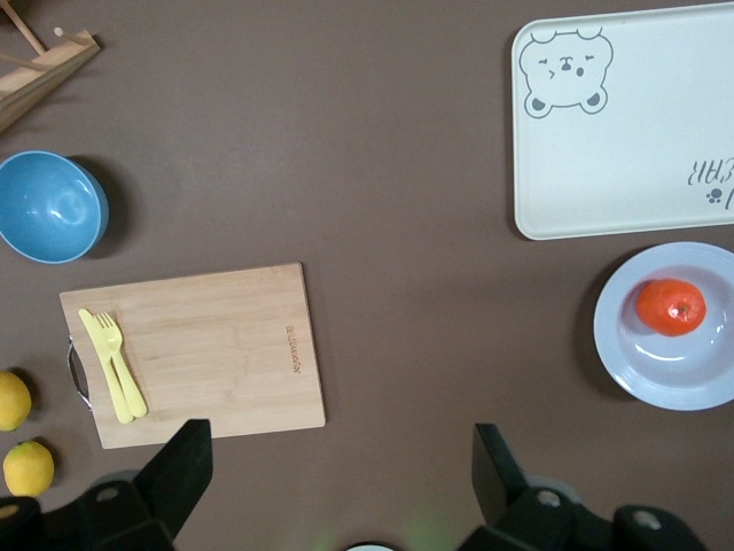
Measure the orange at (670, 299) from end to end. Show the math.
Physical size ≈ 7.5 cm
Opposite edges: (670, 279), (670, 335)
Size in the image = 335 - 279 = 56 px
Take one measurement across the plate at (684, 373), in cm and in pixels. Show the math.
Physical size ≈ 23.1 cm
Opposite edges: (664, 245), (664, 408)
Size in the image = 408 - 245 = 163 px
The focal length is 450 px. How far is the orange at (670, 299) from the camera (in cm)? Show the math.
Distance from the camera = focal length · physical size / size in the image = 450 · 7.5 / 56 = 60.3 cm
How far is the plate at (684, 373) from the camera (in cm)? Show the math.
Distance from the camera = focal length · physical size / size in the image = 450 · 23.1 / 163 = 63.8 cm
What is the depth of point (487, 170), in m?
0.576
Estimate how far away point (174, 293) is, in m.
0.595
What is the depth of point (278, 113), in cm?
56.0
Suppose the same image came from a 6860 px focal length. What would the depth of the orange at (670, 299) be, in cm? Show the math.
Distance from the camera = focal length · physical size / size in the image = 6860 · 7.5 / 56 = 918.8 cm
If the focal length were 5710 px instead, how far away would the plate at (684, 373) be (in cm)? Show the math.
Distance from the camera = focal length · physical size / size in the image = 5710 · 23.1 / 163 = 809.2 cm
